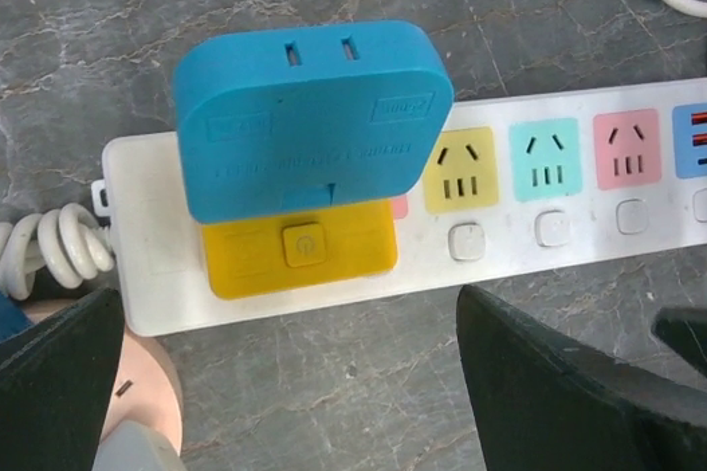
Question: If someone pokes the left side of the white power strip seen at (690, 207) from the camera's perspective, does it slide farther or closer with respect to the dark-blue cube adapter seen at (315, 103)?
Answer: Farther

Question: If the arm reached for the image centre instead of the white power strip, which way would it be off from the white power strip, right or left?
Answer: Left

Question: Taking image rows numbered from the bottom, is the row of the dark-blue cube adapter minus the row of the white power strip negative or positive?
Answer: Positive

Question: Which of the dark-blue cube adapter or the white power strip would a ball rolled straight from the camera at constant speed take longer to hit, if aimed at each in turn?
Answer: The white power strip

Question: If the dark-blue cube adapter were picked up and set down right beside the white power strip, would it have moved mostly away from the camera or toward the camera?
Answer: Away from the camera

